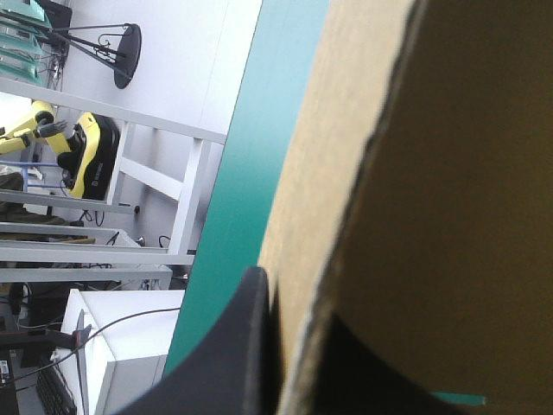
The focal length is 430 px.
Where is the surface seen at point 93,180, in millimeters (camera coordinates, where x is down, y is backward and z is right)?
(-30, -2404, -998)

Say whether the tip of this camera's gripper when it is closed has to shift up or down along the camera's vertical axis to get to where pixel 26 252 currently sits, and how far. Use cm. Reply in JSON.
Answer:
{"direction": "down", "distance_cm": 18.5}

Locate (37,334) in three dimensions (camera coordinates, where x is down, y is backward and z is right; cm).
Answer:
(42.5, -123.5, -67.1)

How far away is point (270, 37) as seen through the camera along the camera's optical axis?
438mm

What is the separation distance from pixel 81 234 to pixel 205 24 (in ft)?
3.79

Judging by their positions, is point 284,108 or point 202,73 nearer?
point 284,108

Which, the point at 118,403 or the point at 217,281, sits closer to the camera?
the point at 217,281

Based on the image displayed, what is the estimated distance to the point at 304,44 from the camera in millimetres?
396

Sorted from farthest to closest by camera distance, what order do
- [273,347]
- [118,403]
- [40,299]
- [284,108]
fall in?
[40,299], [118,403], [284,108], [273,347]

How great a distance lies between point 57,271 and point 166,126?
70.7 cm

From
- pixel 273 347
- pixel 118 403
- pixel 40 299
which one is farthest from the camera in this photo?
pixel 40 299

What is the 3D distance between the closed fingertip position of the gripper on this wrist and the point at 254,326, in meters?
0.04

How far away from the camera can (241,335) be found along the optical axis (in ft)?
0.27

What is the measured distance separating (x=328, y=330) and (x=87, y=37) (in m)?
3.49

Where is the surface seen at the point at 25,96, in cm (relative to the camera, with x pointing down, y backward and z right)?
(-24.7, -119.5, -68.2)

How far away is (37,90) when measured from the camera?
121.0 cm

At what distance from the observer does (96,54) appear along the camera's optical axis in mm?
2827

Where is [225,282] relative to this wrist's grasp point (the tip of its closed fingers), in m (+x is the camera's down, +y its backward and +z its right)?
(0.062, -0.292, -0.046)

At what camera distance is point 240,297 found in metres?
0.10

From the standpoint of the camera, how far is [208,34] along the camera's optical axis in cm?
188.2

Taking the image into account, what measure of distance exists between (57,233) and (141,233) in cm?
37.4

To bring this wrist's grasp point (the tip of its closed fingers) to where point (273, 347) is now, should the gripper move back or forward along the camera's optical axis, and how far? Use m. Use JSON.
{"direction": "back", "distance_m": 0.032}

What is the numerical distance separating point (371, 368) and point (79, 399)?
4.135ft

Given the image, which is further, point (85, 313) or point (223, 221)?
point (85, 313)

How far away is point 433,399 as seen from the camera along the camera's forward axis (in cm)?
6.0

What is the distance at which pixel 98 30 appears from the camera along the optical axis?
3.03 m

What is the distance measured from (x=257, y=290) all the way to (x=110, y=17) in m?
3.25
